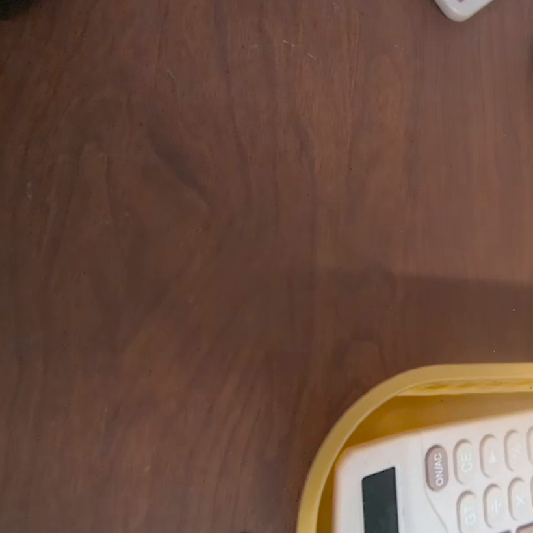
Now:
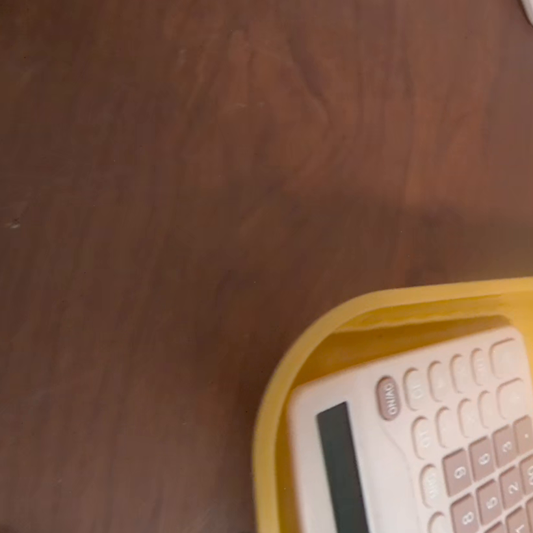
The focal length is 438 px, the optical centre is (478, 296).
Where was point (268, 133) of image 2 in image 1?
[141, 243]
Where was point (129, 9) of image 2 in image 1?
out of view
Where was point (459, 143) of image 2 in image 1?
[377, 186]
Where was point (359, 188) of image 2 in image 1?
[257, 273]
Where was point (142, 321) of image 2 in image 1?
[29, 481]
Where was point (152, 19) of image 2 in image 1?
out of view
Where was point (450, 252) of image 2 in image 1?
[382, 313]
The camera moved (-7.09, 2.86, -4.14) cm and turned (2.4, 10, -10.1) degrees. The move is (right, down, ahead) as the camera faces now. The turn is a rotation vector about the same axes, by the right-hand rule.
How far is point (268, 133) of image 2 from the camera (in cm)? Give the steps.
Same point in image 1: (141, 243)
Lens distortion: small, but non-square pixels can throw off triangulation
Estimated depth ≈ 20.0 cm
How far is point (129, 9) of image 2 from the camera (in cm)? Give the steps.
Same point in image 1: out of view, so can't triangulate
Estimated depth ≈ 17.4 cm
